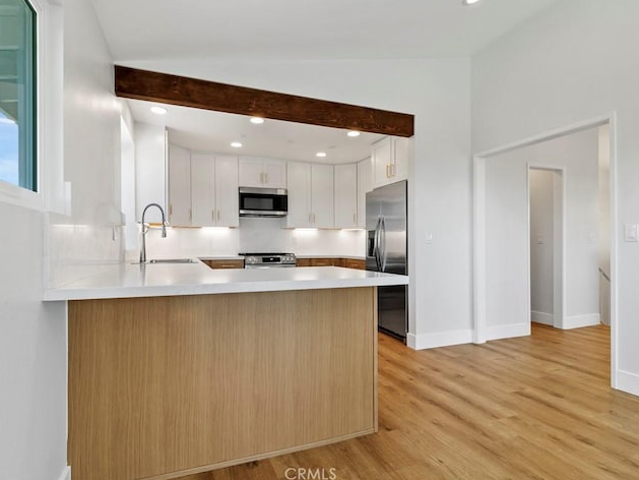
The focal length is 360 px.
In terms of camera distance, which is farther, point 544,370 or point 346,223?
point 346,223

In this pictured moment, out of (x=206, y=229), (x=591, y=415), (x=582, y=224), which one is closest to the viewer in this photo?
(x=591, y=415)

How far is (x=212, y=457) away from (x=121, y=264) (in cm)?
163

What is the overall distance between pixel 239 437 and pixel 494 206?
138 inches

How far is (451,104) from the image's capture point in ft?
12.6

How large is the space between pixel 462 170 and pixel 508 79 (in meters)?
0.93

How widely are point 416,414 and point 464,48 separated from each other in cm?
335

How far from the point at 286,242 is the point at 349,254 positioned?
1.14m

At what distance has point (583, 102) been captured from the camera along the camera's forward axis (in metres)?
2.81

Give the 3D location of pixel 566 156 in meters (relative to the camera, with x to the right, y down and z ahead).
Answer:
(3.04, -1.03, 4.45)

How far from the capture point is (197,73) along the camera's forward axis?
2874mm

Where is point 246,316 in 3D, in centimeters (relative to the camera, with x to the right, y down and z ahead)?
(-35, 37, 175)

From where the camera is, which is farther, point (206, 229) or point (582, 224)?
point (206, 229)

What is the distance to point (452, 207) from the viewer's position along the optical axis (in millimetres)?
3817

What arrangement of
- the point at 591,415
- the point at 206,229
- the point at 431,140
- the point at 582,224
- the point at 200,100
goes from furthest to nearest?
1. the point at 206,229
2. the point at 582,224
3. the point at 431,140
4. the point at 200,100
5. the point at 591,415

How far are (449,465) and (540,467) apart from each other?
1.38 ft

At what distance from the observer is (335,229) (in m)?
6.12

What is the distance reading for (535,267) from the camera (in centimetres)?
485

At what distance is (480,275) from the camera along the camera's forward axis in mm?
3832

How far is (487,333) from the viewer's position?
155 inches

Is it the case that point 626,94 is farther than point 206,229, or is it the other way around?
point 206,229

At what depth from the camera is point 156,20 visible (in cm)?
221

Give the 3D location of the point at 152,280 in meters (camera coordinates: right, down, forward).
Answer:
(-0.71, 0.17, 1.54)
